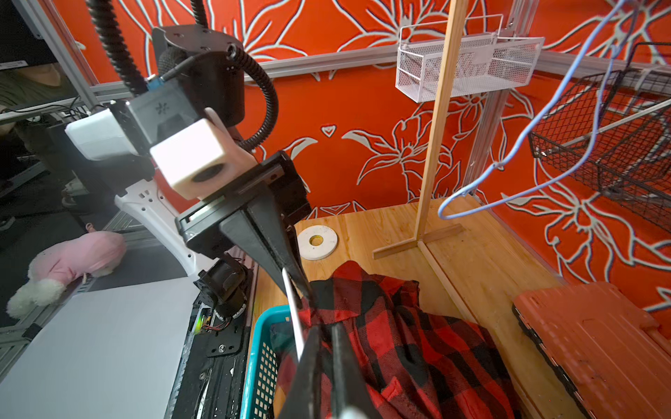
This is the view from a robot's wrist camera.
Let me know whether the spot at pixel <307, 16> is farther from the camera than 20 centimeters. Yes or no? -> yes
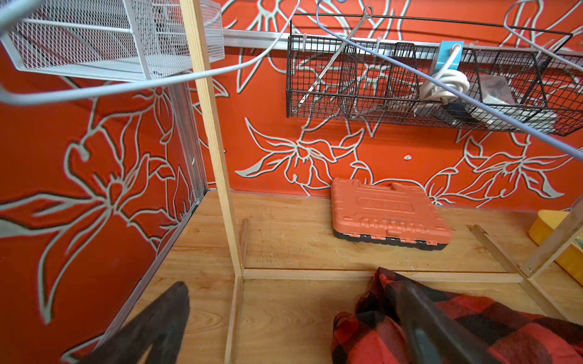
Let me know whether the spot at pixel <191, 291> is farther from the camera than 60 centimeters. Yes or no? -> no
